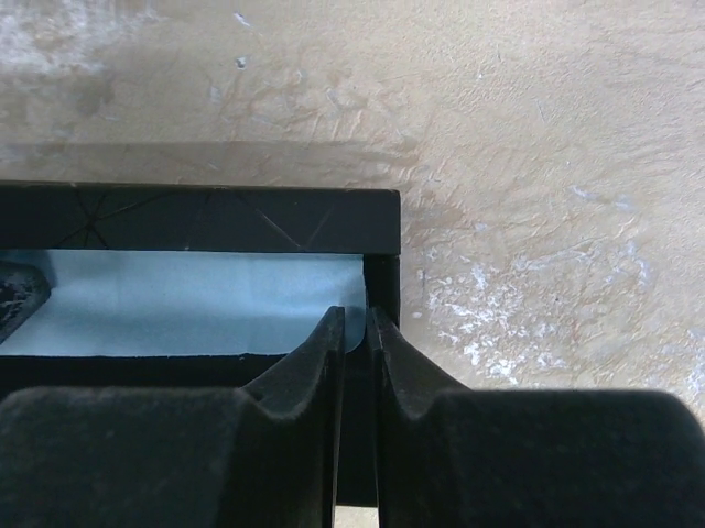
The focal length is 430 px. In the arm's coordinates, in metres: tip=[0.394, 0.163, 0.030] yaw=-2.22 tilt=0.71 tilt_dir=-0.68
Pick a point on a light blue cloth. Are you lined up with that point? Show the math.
Light blue cloth: at (176, 303)
Where the gripper would land if lowered straight down: (356, 312)
Error right in the picture ≈ -0.064 m
Error up in the picture ≈ 0.004 m
Picture right, in the arm's axes = (cos(yaw), sin(yaw)) = (cos(-2.22), sin(-2.22)) = (-0.605, -0.797)
Picture up, in the arm's axes = (-sin(yaw), cos(yaw)) = (0.797, -0.605)
Move = error right × picture right + error up × picture up = -0.064 × (-0.605, -0.797) + 0.004 × (0.797, -0.605) = (0.042, 0.049) m
New position = tip + move = (0.394, 0.163) + (0.042, 0.049) = (0.436, 0.212) m
Distance to move = √(0.042² + 0.049²) = 0.065 m
Lined up (within 0.02 m)? 0.065 ≥ 0.02, so no
